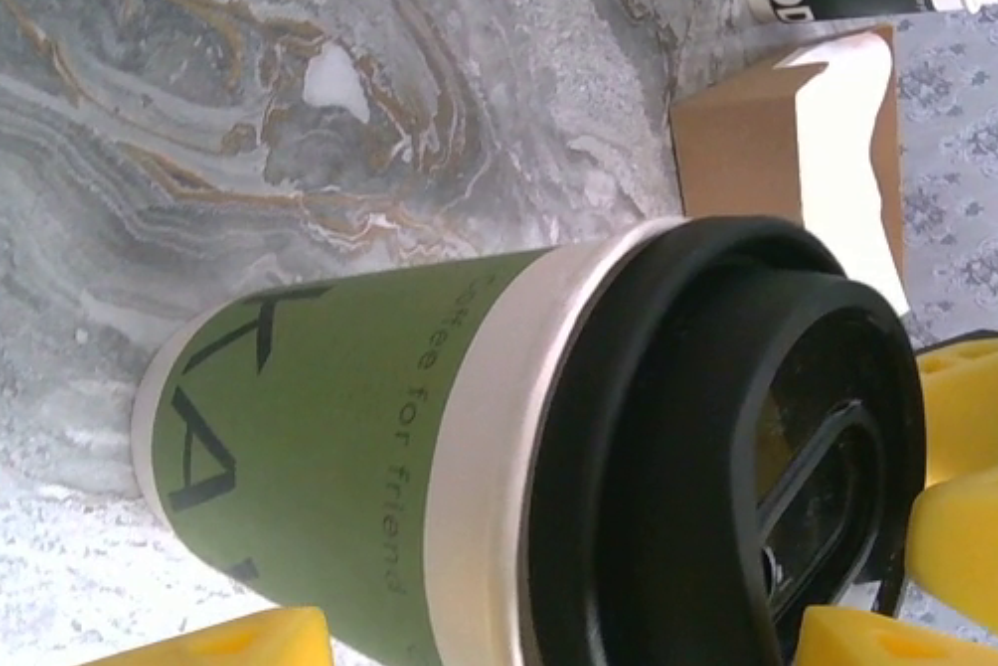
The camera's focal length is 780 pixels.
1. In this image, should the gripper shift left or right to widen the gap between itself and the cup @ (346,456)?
Right
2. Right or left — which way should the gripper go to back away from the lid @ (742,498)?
Left
